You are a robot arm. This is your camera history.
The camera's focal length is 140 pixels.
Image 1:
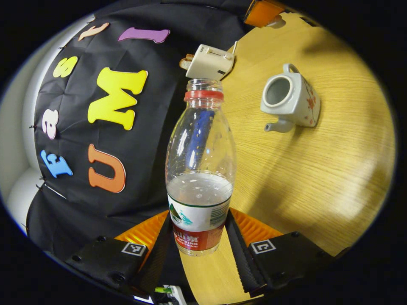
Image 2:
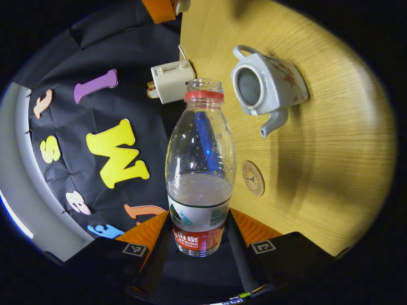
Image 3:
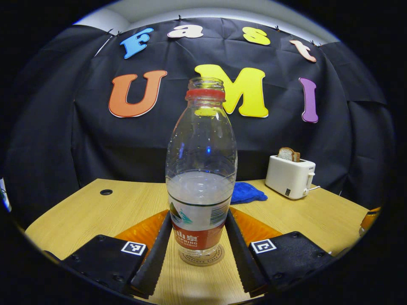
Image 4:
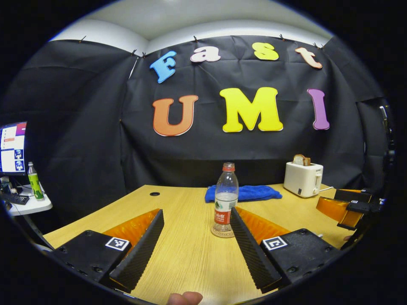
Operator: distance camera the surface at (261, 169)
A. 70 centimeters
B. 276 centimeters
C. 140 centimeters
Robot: A
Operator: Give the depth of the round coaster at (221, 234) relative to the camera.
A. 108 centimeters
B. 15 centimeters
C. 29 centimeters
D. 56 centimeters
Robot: C
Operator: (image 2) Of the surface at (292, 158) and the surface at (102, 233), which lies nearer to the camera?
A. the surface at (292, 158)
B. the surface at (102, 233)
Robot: A
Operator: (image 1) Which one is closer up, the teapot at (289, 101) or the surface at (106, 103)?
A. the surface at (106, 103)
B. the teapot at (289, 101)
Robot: B
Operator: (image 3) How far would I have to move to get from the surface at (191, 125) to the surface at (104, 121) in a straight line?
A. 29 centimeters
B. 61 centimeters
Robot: B
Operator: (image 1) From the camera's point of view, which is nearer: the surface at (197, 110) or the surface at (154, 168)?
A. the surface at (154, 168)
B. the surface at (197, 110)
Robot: B
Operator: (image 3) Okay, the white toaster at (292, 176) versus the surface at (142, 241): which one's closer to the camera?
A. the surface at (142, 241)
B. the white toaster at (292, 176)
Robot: A
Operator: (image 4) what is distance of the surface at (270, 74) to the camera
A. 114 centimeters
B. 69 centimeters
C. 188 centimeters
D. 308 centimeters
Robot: B
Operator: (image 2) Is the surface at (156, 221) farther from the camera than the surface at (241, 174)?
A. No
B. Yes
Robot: A
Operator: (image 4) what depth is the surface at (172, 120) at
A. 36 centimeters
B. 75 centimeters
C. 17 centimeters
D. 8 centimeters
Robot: B
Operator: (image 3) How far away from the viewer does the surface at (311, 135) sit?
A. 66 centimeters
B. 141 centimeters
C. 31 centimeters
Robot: A
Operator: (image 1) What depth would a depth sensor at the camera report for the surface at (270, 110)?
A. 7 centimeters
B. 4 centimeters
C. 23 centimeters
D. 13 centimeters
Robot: D
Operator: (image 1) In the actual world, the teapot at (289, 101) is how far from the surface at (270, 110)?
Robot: 3 centimeters
